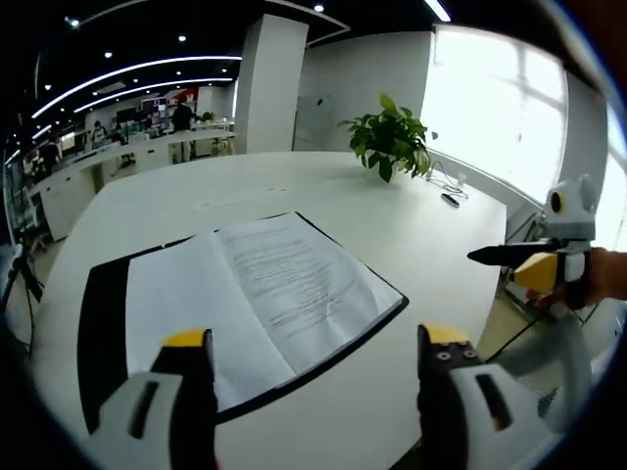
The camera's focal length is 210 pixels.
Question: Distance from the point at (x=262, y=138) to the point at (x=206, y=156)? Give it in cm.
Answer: approximately 238.3 cm

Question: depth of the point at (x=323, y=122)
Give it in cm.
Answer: approximately 299.3 cm

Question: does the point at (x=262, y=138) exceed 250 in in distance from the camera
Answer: no

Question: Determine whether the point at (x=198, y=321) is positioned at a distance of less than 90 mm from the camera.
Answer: no

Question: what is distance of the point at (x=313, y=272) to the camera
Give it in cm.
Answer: approximately 30.1 cm

